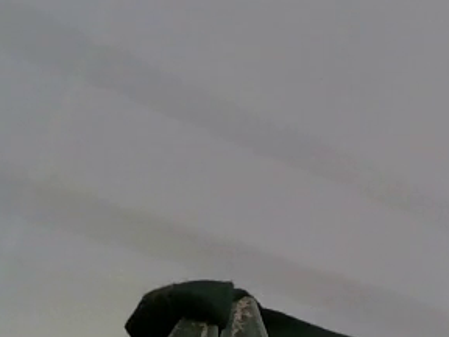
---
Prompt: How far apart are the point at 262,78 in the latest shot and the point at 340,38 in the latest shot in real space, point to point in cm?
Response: Somewhere around 11.6 cm.

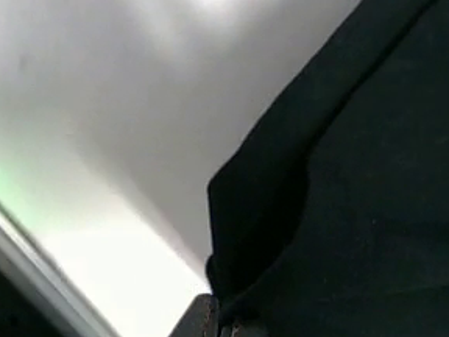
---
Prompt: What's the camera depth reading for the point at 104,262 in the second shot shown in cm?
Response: It's roughly 26.0 cm from the lens.

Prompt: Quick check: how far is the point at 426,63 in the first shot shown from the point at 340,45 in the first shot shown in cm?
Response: They're about 13.6 cm apart.

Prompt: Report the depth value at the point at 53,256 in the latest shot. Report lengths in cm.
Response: It's 25.9 cm away.

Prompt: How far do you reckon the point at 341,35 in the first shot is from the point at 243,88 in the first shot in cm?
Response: 14.6 cm

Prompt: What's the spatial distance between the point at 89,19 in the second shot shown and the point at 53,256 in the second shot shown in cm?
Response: Around 10.2 cm.

